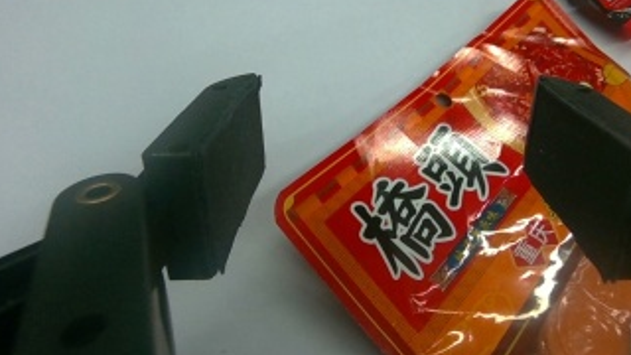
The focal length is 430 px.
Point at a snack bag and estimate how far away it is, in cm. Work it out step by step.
Location: (424, 229)
Endpoints: (409, 95), (565, 283)
Apparent span = √((565 - 409)² + (283 - 95)²) = 244 px
True span ≈ 9.1 cm
Distance from the camera = focal length × true span / apparent span = 430 × 9.1 / 244 = 16.0 cm
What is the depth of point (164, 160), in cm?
7.2
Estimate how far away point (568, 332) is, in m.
0.132
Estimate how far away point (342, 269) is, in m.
0.133
